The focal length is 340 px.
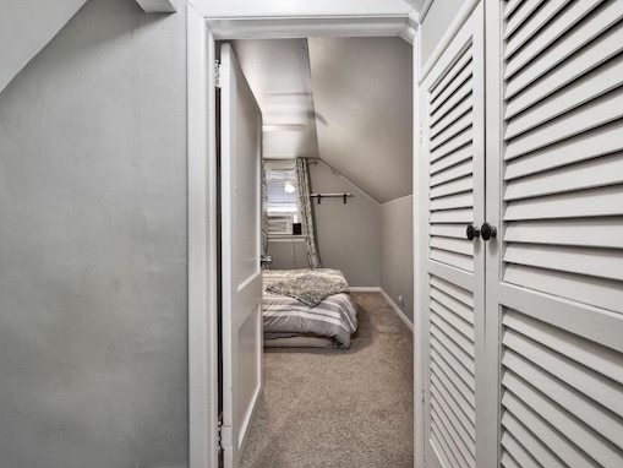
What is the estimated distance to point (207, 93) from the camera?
1255 mm

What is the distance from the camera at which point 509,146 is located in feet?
2.38

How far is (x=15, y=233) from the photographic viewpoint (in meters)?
1.26

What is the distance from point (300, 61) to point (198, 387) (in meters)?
1.94

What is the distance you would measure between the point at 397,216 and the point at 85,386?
11.8 feet

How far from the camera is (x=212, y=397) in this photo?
1.28 meters

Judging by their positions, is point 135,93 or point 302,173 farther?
point 302,173

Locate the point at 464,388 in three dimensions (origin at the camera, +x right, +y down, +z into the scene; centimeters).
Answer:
(42, 43, 94)

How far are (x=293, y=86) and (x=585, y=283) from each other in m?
2.42

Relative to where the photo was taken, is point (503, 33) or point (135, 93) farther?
point (135, 93)

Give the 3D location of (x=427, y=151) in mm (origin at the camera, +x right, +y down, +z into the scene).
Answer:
(415, -296, 1213)

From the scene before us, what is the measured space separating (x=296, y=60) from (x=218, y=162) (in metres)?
1.10

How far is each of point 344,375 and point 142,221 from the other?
6.12 ft

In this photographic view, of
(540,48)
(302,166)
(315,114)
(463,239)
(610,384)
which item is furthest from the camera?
(302,166)

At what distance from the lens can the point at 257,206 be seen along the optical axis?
202cm

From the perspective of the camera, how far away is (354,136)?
3.27m

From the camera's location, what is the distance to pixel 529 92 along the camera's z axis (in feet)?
2.15

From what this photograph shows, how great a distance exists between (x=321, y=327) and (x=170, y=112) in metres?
2.25

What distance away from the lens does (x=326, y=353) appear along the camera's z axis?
293 centimetres

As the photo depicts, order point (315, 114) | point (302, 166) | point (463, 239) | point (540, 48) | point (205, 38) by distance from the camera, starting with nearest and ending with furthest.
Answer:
point (540, 48) → point (463, 239) → point (205, 38) → point (315, 114) → point (302, 166)

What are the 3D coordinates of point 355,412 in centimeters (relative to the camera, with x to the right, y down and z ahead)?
(26, 105, 201)

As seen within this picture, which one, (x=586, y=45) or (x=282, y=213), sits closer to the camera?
(x=586, y=45)

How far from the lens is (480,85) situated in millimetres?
818
